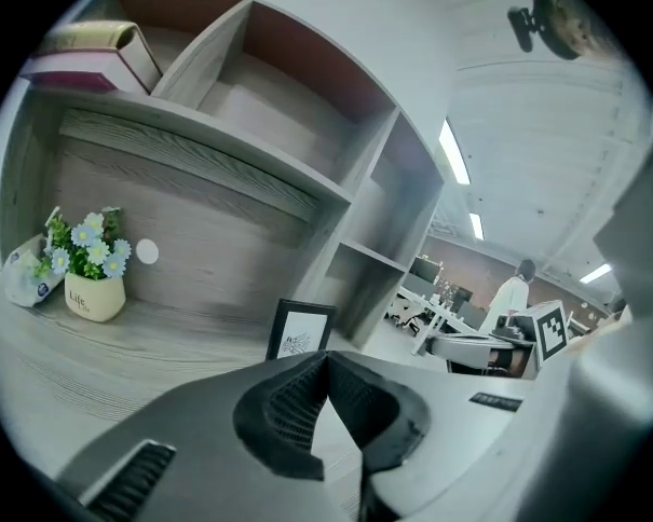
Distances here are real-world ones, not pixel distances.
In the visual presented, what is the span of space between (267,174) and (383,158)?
0.326 meters

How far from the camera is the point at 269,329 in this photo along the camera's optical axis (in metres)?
0.381

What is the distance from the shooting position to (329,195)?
0.268 metres

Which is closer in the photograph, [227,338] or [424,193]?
[227,338]

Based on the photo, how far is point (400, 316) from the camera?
2.810 metres

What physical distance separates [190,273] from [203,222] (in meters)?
0.110

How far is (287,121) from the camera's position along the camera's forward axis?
0.883ft

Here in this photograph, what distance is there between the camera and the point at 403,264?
16.80 inches

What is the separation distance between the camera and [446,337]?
170 millimetres

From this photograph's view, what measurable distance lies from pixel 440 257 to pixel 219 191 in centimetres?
582.0

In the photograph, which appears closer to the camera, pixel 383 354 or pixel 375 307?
pixel 375 307

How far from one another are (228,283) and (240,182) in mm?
212

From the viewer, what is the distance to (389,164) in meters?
0.422

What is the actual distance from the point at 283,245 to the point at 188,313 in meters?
0.270

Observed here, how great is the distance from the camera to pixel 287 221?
0.352 metres

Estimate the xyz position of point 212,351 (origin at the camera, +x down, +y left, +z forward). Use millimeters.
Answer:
(166, 214, 244)

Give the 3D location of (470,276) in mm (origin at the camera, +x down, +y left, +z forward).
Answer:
(434, -4158, 3769)

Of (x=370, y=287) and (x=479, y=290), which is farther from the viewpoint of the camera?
(x=479, y=290)

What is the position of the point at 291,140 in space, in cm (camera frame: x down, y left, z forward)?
(-24.8, 7.2, 28.9)

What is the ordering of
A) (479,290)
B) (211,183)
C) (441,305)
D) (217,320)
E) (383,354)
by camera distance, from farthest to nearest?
(479,290)
(441,305)
(383,354)
(217,320)
(211,183)

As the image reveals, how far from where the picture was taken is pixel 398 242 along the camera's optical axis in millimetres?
461

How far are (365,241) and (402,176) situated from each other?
24.7 cm

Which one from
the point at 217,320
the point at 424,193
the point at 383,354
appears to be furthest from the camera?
the point at 383,354
